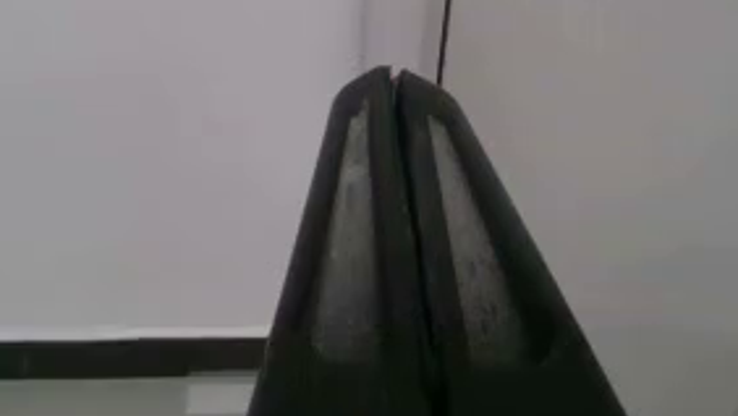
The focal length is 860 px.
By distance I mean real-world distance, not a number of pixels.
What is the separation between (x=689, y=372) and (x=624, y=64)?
24.9 cm

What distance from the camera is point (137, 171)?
693 millimetres

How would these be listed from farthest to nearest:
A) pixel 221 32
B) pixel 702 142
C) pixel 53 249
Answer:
pixel 53 249 > pixel 221 32 > pixel 702 142

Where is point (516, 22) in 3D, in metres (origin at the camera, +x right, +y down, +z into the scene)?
(0.057, -0.073, 0.336)

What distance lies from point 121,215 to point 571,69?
48.0 cm

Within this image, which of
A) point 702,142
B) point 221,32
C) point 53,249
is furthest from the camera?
point 53,249

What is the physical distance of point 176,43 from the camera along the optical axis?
611 mm

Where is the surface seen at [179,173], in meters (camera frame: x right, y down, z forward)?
(-0.158, -0.029, 0.699)

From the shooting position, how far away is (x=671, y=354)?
0.516 meters

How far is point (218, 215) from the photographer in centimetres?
73.8

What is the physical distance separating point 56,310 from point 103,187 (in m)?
0.171

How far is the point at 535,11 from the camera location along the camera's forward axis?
333mm

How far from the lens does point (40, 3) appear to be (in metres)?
0.580

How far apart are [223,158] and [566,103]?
380 millimetres

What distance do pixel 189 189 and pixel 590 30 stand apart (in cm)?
44.3

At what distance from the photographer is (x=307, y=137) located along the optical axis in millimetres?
679

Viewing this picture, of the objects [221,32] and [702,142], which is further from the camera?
[221,32]

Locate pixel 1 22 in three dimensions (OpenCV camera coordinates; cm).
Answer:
(-26.3, -13.2, 58.7)

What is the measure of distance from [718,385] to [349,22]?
0.338 m

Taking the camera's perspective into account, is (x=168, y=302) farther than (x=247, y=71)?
Yes

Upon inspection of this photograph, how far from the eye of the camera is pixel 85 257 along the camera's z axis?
0.761 metres

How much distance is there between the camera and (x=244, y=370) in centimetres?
87.9
